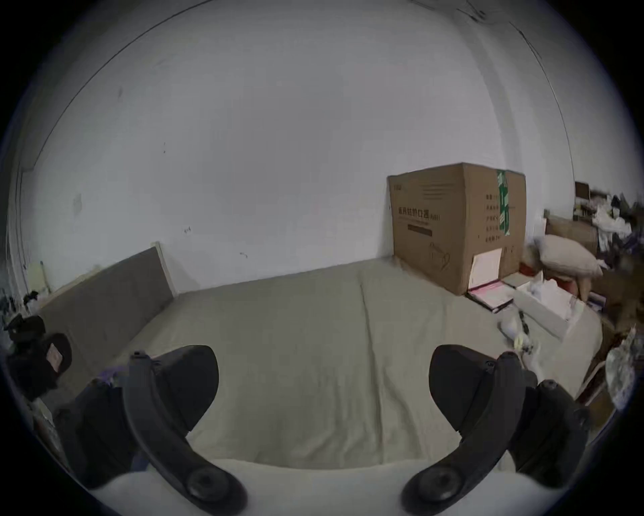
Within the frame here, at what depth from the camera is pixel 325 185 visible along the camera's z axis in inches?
40.15

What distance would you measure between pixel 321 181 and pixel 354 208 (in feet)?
0.801

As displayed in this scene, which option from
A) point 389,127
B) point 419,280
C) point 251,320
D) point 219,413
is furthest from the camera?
point 389,127

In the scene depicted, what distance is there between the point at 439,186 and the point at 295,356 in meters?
0.794

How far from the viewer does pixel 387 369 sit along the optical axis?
39.4 cm

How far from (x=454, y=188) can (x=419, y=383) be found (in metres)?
0.632

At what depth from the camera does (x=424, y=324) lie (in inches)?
20.35

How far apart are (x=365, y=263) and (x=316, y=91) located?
107.6 centimetres

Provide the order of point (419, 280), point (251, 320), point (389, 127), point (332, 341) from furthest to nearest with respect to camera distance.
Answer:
1. point (389, 127)
2. point (419, 280)
3. point (251, 320)
4. point (332, 341)

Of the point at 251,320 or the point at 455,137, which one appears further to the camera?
the point at 455,137

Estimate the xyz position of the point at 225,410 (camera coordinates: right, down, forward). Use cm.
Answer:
(-22.3, 35.1, 31.0)

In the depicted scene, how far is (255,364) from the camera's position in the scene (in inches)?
18.08

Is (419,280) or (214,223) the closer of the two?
(419,280)

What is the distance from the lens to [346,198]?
3.463 feet

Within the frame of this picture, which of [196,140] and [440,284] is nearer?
[440,284]

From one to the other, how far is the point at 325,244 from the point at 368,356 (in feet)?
2.470

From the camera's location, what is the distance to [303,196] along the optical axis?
3.351ft

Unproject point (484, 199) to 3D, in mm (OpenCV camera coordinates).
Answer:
(603, -218, 514)

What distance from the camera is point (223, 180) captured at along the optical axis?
931mm

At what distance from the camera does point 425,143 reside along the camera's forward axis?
96.8 cm

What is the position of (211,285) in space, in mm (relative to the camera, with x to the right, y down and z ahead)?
(-709, 171, 1087)

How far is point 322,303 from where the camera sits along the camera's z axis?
0.744 metres

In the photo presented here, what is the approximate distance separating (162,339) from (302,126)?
125.6 centimetres
